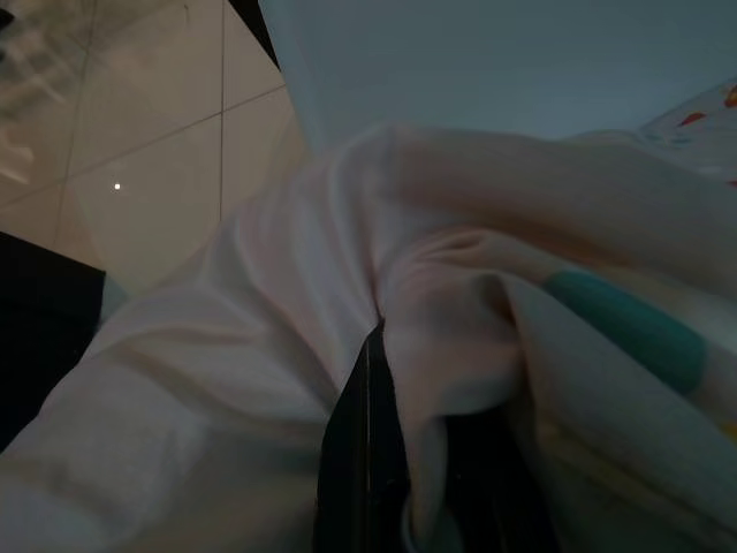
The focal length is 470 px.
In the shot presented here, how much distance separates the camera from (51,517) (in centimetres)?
8.8

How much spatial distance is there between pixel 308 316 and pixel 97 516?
0.189 feet

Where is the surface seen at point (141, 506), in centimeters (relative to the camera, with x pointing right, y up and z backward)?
(-4.5, -4.6, -9.2)

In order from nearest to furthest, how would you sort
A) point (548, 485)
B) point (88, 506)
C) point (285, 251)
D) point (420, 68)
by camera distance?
point (548, 485) → point (88, 506) → point (285, 251) → point (420, 68)

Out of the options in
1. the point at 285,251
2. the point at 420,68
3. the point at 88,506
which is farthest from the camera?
the point at 420,68

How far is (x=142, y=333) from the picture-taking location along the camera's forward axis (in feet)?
0.415

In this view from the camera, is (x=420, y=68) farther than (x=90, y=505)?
Yes

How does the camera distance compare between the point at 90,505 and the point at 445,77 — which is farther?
the point at 445,77

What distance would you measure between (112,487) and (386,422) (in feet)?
0.209

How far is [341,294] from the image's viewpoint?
11.0 cm

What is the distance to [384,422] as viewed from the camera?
0.066m

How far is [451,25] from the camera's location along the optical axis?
25.8 cm

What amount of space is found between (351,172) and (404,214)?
0.016 meters

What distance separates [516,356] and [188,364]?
80 mm

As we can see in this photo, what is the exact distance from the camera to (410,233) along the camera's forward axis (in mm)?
105

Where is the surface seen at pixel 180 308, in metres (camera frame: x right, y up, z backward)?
(-0.053, -0.010, -0.130)

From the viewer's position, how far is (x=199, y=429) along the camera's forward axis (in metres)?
0.101

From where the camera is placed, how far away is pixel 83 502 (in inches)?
3.58

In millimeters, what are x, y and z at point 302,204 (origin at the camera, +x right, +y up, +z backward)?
(-17, 17, -117)

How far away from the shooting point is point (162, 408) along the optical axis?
0.104 meters

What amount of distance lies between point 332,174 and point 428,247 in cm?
3.2

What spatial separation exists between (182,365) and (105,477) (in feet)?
0.090
